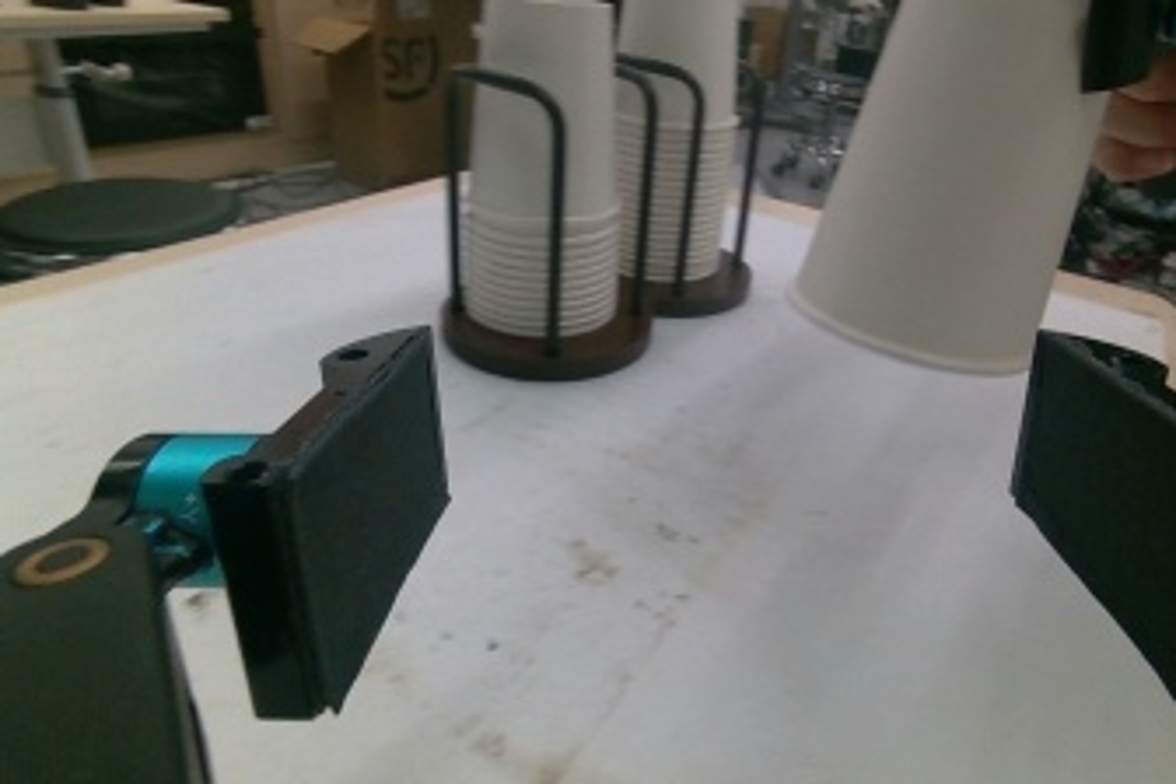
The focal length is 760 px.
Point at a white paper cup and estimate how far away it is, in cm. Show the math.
Pixel: (936, 246)
Edges: (854, 133), (1075, 200)
Size in pixels = √((1075 - 854)² + (200 - 133)²) = 231 px
True size ≈ 5.7 cm
Depth = focal length × true size / size in pixels = 760 × 5.7 / 231 = 18.8 cm
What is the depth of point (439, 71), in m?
2.557
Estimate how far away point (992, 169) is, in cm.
18.1
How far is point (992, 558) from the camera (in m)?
0.273
